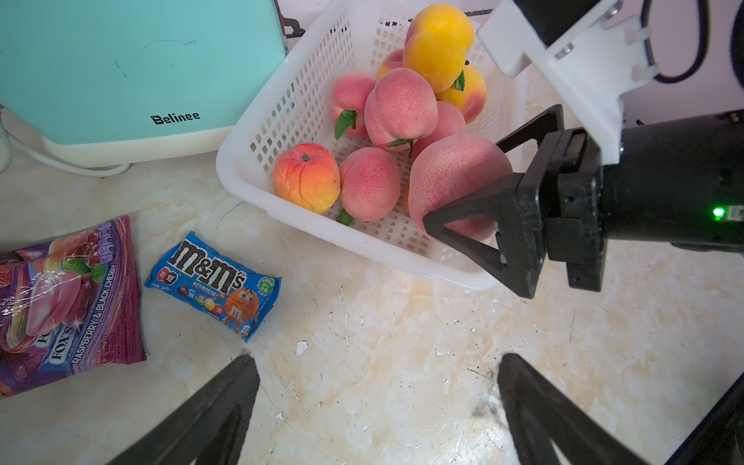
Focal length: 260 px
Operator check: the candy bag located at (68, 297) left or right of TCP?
That's left.
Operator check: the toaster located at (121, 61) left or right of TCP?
That's left.
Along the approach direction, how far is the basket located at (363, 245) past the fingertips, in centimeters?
Approx. 11.2cm.
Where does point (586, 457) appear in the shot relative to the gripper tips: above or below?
In the shot, point (586, 457) is below the gripper tips.
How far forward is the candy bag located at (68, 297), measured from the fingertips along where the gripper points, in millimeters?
112mm more.
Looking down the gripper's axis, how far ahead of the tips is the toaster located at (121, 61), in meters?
Estimated 0.187m.
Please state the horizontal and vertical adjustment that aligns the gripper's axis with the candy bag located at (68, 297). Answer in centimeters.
Move 26.6cm to the left and 6.8cm down.
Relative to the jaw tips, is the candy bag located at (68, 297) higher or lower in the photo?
In the photo, the candy bag located at (68, 297) appears higher than the jaw tips.
